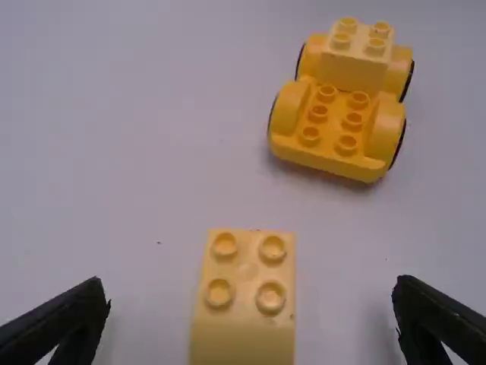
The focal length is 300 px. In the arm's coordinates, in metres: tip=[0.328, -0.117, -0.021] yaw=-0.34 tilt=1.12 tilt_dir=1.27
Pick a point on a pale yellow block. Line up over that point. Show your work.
Pale yellow block: at (356, 57)
Where the gripper would land: (251, 293)
Offset right in the image ≈ 0.053 m
Offset up in the image ≈ 0.102 m
Image right, in the arm's axes = (cos(yaw), sin(yaw)) = (cos(-0.34), sin(-0.34)) = (0.943, -0.333)
Image up, in the arm's axes = (-sin(yaw), cos(yaw)) = (0.333, 0.943)
Move = offset right * image right + offset up * image up = 0.053 * (0.943, -0.333) + 0.102 * (0.333, 0.943) = (0.084, 0.079) m
Goal = tip + move = (0.328, -0.117) + (0.084, 0.079) = (0.412, -0.038) m
Length of the move = sqrt(0.084^2 + 0.079^2) = 0.115 m
Lined up before moving (within 0.02 m)? 0.115 >= 0.02, so no
